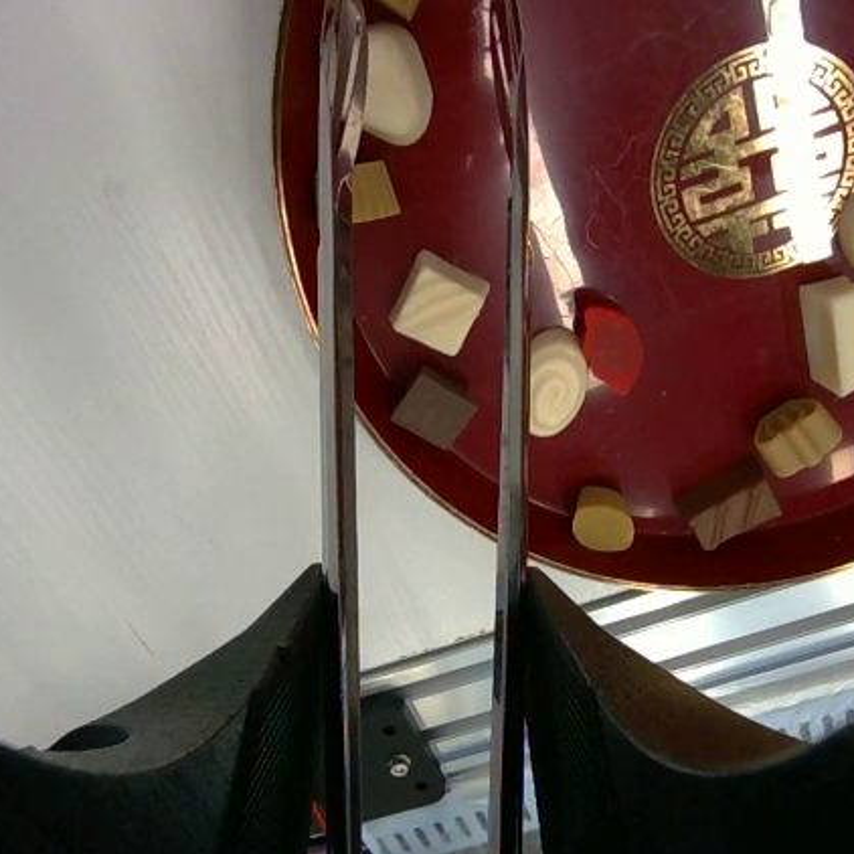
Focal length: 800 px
(1) If the image were cropped to keep only x >= width / 2, would the gold emblem be cut out?
Solution: No
(2) Should a centred tool travel towards or away from the right side of the frame to grab the gold emblem?
Solution: Towards
